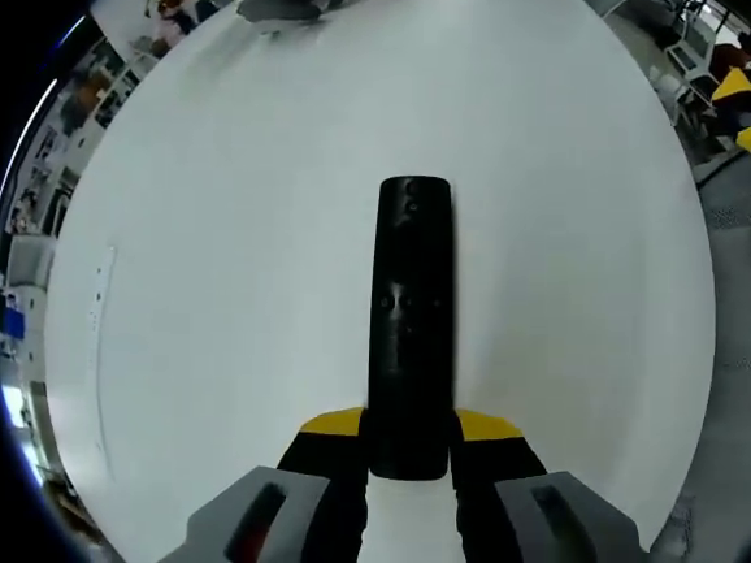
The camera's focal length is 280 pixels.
the remote control span across: 0.036 m
more remote of the white counter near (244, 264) and the remote control: the white counter
